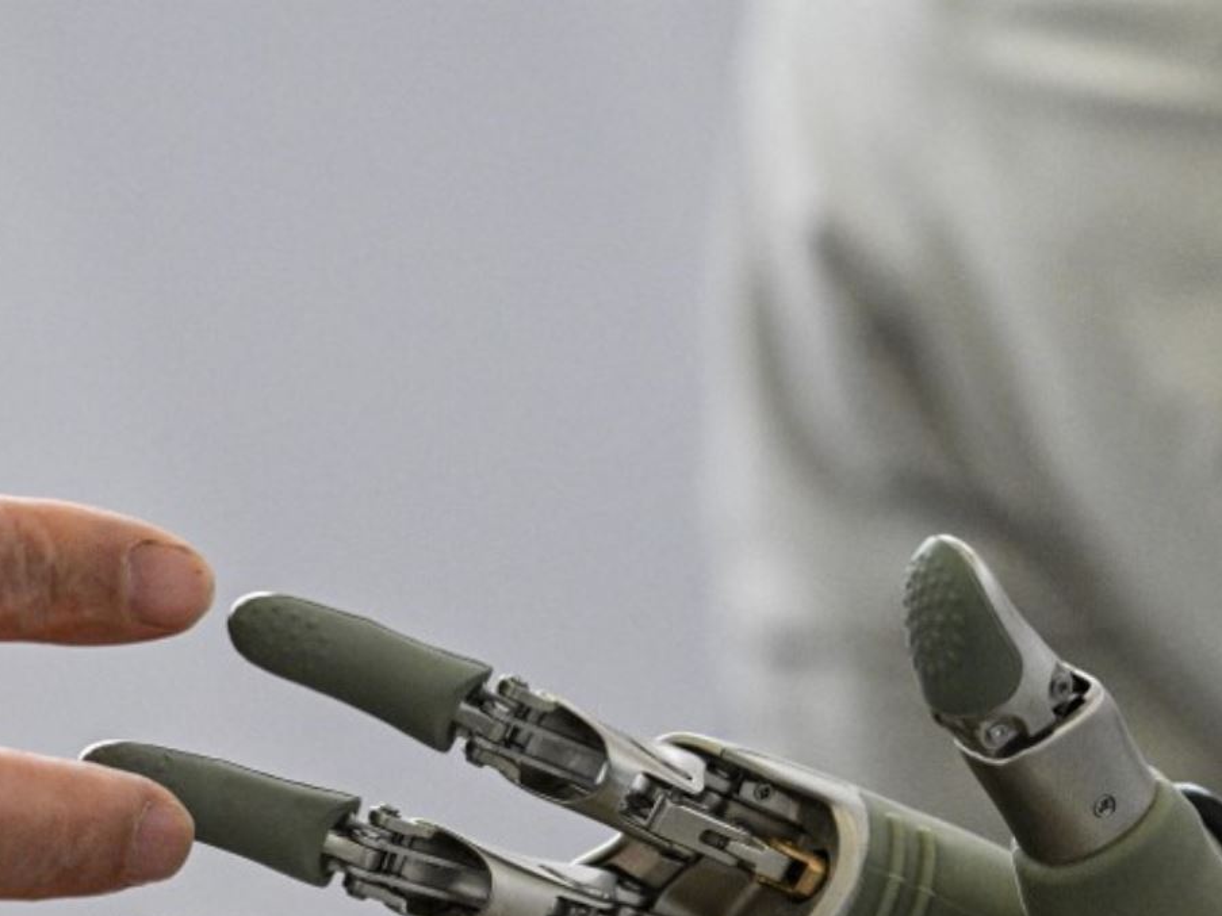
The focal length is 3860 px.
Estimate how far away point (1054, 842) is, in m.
0.494
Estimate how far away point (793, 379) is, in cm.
71.9
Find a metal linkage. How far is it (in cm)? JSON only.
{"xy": [528, 904], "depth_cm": 51.6}
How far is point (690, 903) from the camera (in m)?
0.526
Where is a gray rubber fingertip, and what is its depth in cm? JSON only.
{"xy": [241, 807], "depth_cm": 51.4}
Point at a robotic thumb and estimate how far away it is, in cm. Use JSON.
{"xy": [1115, 903], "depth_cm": 49.5}
